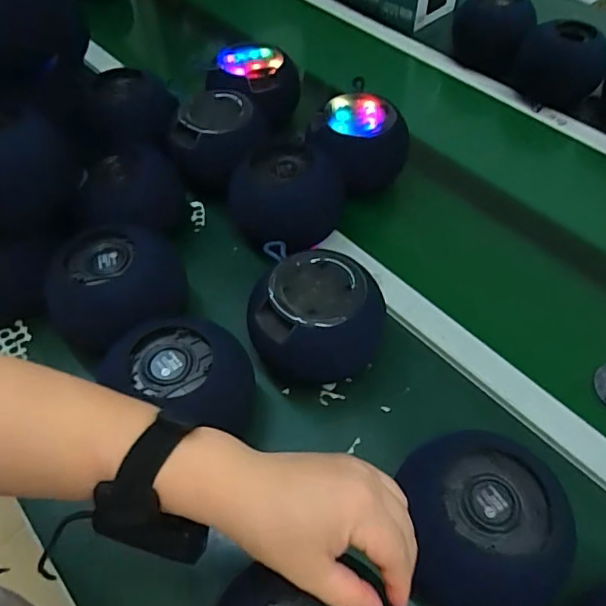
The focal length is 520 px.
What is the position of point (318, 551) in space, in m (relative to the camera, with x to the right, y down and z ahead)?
(0.008, 0.131, 0.268)

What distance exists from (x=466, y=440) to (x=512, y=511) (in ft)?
0.20

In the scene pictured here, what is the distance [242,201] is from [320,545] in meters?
0.45

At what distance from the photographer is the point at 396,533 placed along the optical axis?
0.27 meters

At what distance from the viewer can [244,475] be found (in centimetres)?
28.0

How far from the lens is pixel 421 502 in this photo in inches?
14.62

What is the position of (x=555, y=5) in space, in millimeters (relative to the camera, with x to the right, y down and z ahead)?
(515, -605, 1053)

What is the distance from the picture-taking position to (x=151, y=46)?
1.20 m

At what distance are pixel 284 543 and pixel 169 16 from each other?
45.57 inches

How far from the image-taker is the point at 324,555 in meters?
0.27

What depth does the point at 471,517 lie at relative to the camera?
357mm

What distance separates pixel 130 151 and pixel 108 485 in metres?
0.45

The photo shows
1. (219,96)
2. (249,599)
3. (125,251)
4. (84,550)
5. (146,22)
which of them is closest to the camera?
(249,599)

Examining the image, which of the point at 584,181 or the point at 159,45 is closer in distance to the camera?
the point at 584,181

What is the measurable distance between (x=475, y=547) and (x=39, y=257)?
0.47 metres

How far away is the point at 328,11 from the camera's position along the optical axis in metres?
1.04

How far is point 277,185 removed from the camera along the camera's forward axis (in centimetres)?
60.6

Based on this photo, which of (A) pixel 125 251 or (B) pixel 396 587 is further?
(A) pixel 125 251

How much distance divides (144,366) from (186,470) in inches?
7.09

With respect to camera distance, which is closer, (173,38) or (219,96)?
(219,96)

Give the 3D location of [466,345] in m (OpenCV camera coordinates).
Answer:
(0.175, 0.046, 0.546)

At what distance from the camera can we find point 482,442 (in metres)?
0.39

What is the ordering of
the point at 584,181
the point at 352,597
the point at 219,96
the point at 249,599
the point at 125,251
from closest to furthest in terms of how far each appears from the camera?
the point at 352,597 → the point at 249,599 → the point at 125,251 → the point at 219,96 → the point at 584,181
